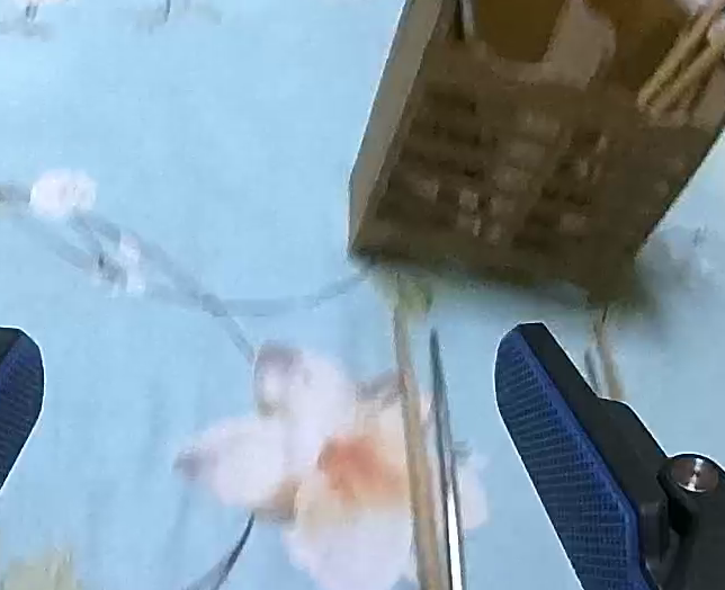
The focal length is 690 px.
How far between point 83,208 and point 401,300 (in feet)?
0.481

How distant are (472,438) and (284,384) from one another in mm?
79

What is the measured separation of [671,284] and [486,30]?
193mm

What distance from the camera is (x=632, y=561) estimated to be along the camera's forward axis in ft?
0.242

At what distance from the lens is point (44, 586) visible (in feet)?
0.609

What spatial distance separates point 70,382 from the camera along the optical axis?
23.3 cm

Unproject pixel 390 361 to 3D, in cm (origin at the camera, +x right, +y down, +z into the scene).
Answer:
(1.2, 2.8, 28.9)

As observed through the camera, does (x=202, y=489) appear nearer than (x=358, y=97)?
Yes

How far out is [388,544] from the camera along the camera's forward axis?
0.236m

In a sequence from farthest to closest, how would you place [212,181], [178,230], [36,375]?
[212,181] > [178,230] > [36,375]

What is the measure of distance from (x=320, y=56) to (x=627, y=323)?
0.250 metres

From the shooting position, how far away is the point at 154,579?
201 mm

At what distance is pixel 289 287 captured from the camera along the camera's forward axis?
0.298 m

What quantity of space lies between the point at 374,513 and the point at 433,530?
0.023 metres

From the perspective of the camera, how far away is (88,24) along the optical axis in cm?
37.3

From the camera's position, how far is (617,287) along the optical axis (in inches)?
14.52

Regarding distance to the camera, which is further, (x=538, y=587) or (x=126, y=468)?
(x=538, y=587)

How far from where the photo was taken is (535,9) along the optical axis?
0.293 m

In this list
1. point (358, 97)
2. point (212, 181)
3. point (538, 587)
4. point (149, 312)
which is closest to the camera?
point (538, 587)

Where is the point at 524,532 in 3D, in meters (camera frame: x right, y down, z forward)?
(0.064, 0.093, 0.255)

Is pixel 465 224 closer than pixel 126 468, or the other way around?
pixel 126 468

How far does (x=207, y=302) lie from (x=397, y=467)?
100mm

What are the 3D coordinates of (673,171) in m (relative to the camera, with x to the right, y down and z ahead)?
(0.143, -0.049, 0.292)
